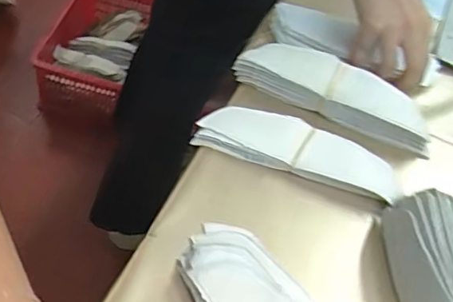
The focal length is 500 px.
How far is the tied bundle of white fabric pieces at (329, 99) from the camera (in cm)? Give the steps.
Edge pixels: (239, 55), (428, 134)
Physical size ≈ 22.2 cm
Size in pixels = √((428 − 239)² + (134 − 55)²) = 205 px
Depth = focal length × physical size / size in pixels = 500 × 22.2 / 205 = 54.1 cm
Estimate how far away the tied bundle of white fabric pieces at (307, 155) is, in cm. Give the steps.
Edge pixels: (197, 121), (397, 182)
Physical size ≈ 20.9 cm
Size in pixels = √((397 − 197)² + (182 − 121)²) = 209 px
Depth = focal length × physical size / size in pixels = 500 × 20.9 / 209 = 50.0 cm
